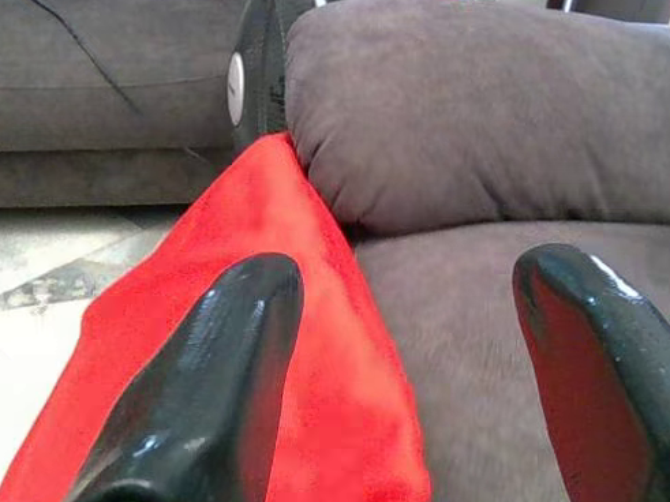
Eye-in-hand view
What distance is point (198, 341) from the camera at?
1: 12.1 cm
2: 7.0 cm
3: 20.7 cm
2: 7.0 cm
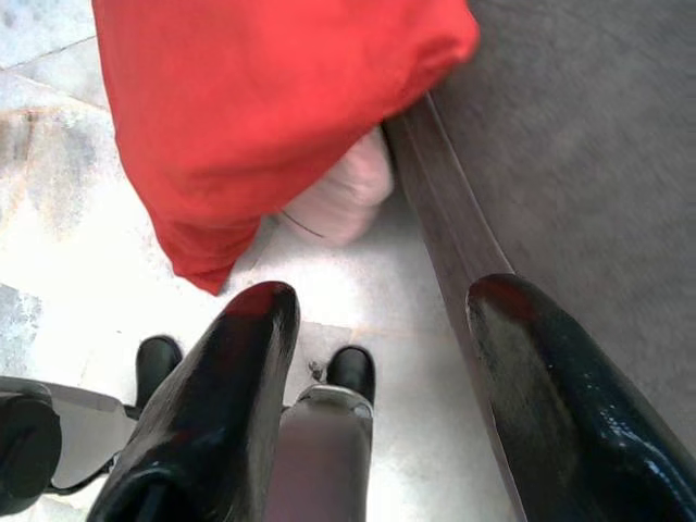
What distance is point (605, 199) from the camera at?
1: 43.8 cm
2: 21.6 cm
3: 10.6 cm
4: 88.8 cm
2: 21.6 cm
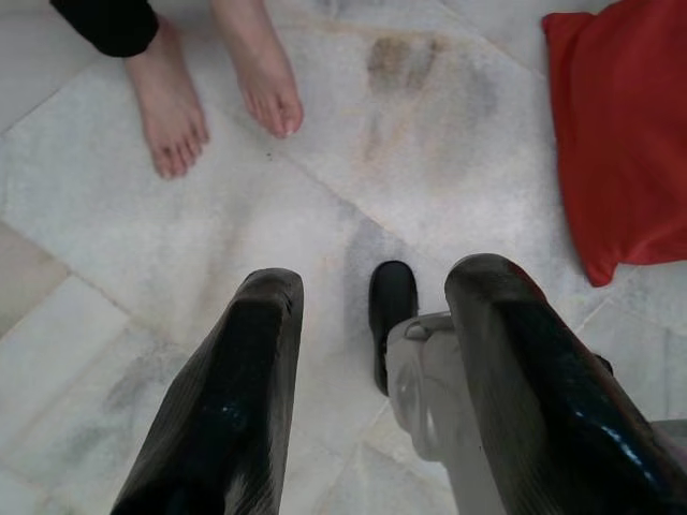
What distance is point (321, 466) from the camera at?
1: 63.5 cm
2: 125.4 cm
1: 63.5 cm
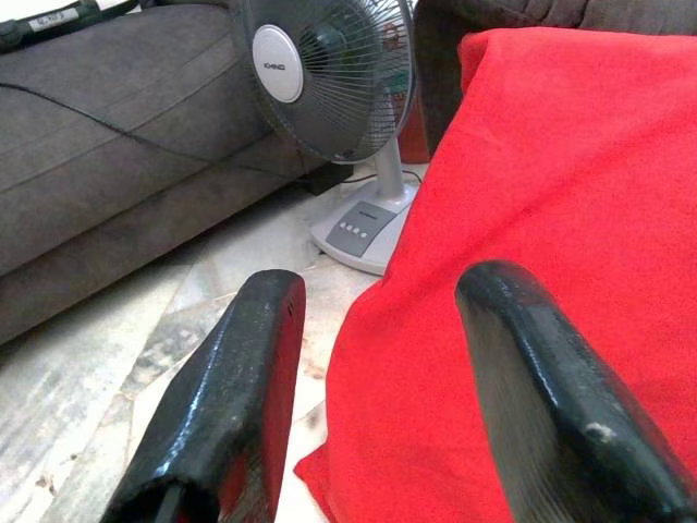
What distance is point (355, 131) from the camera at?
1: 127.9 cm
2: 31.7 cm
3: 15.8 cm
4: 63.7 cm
4: 63.7 cm
